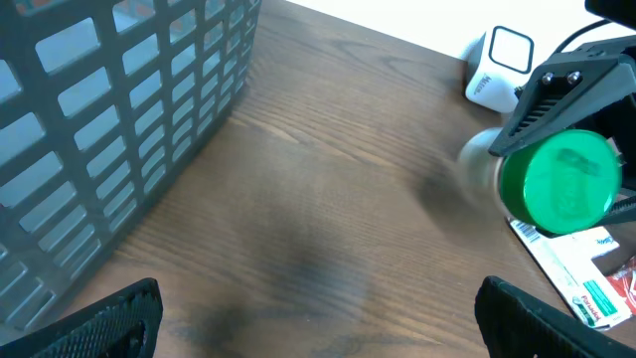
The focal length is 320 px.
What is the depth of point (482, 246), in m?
0.355
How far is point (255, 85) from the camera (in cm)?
41.5
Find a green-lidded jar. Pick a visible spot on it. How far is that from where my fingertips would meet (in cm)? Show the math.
Where the fingertips would meet: pixel (317, 294), depth: about 9.5 cm
Green-lidded jar: pixel (559, 178), depth: about 19.8 cm
Forward = object depth - fingertip depth = 19.8 - 9.5 = 10.3 cm
Right of the fingertips: about 14.9 cm
Down from the fingertips: about -3.5 cm
Straight-line distance = sqrt(forward^2 + right^2 + down^2) = sqrt(10.3^2 + 14.9^2 + (-3.5)^2) = 18.4 cm
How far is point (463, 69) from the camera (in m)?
0.584
